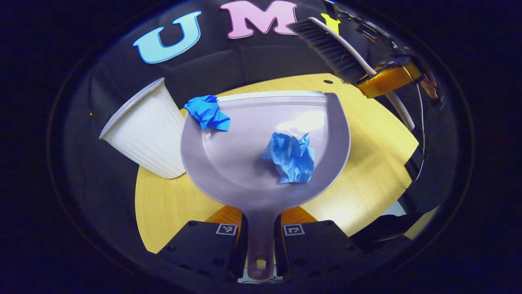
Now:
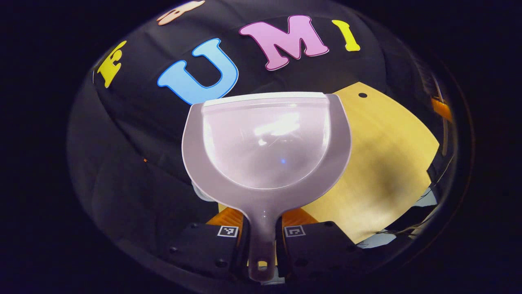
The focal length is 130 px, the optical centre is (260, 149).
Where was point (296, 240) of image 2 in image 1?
on the gripper
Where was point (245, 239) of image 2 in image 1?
on the gripper
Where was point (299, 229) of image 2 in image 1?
on the gripper
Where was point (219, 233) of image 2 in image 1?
on the gripper
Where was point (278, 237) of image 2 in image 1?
on the gripper
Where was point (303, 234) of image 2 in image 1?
on the gripper
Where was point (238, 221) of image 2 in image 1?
on the gripper
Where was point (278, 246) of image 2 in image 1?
on the gripper
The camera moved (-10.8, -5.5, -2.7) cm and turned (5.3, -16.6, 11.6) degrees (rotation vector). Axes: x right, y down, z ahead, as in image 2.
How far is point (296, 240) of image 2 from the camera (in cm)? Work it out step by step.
In image 1: it moves with the camera, so can't triangulate
Estimated depth ≈ 5.7 cm
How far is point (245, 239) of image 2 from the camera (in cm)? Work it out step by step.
In image 1: it moves with the camera, so can't triangulate
Estimated depth ≈ 7.0 cm
